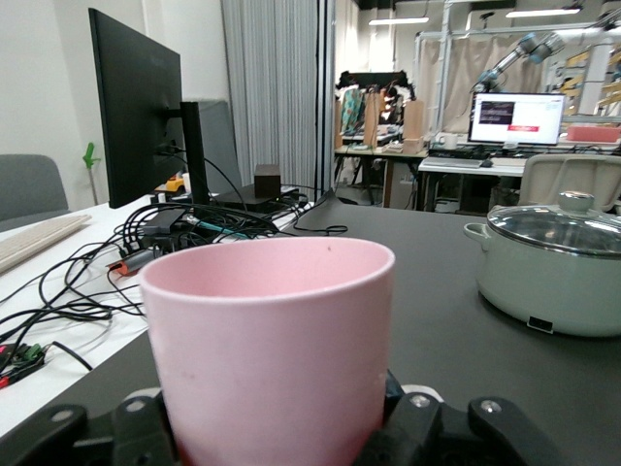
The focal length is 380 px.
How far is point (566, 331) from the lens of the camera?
535mm

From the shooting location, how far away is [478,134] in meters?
2.446

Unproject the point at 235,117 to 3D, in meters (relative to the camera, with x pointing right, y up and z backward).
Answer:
(-0.532, 0.807, -2.548)

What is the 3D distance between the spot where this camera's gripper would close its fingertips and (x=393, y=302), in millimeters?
502

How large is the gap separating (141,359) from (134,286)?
216mm

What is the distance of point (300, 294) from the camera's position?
79 millimetres

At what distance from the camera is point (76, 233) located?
998 millimetres

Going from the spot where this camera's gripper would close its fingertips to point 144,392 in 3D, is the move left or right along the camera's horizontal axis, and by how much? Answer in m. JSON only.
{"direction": "left", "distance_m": 0.046}

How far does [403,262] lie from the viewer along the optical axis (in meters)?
0.808

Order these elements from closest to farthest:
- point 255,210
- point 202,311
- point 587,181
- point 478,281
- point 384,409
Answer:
point 202,311, point 384,409, point 478,281, point 255,210, point 587,181

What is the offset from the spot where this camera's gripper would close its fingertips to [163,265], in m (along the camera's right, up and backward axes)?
(-0.035, 0.054, 0.051)

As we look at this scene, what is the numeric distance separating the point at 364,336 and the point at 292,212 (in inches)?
41.88

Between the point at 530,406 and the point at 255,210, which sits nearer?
the point at 530,406

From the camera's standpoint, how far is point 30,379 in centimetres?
46.8

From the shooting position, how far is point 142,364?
0.487 metres

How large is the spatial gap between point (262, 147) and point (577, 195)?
7.170ft

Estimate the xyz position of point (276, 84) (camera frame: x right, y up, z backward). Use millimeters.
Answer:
(-240, 967, -2387)

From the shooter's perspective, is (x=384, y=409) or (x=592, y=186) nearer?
(x=384, y=409)

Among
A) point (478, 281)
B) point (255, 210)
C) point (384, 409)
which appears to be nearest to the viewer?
point (384, 409)

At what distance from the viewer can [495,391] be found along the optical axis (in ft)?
1.447

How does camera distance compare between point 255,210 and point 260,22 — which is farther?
point 260,22

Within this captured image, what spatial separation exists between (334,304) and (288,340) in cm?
1.2

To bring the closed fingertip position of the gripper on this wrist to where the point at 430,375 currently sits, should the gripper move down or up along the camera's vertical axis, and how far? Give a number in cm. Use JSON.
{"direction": "down", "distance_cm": 11.1}

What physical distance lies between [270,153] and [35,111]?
1.334 m

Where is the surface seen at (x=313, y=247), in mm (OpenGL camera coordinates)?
(0, -4, -138)

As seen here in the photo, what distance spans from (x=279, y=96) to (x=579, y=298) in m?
2.211

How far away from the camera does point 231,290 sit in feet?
0.443
